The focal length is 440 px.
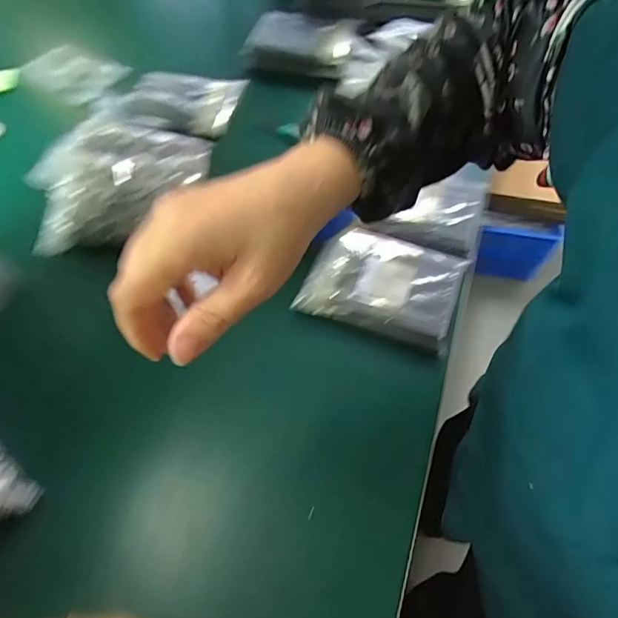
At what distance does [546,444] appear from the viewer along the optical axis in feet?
0.806

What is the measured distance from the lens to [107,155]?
0.652 m

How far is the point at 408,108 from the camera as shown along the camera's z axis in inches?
9.41

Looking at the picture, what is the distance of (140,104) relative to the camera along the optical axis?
0.828m

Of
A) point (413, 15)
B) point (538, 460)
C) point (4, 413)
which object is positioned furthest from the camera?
point (413, 15)

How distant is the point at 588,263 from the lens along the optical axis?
20.5 cm

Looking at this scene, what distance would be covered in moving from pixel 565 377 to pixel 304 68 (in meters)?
0.854

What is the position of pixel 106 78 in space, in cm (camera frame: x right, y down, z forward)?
(-39.8, -45.2, 86.4)

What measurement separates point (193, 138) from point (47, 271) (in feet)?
1.020

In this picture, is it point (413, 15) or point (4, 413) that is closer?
point (4, 413)

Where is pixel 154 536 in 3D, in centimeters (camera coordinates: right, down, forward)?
(-23.2, 34.0, 65.8)

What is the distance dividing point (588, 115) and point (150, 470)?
711mm

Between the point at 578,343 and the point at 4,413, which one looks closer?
the point at 578,343

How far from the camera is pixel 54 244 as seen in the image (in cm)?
64.3

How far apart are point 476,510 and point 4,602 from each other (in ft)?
1.917

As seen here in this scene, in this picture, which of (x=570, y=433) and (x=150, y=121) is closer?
(x=570, y=433)

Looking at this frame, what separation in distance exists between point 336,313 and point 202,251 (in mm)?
363

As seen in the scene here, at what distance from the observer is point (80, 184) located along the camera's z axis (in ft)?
2.016

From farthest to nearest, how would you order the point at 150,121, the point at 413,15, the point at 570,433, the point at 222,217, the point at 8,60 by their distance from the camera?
the point at 8,60, the point at 413,15, the point at 150,121, the point at 570,433, the point at 222,217

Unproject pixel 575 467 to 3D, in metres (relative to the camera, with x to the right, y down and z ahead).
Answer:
(0.132, 0.078, 0.218)

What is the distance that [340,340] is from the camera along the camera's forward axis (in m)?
0.527

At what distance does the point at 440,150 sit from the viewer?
26.5cm

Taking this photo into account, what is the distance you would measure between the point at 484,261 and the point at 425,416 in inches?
43.79
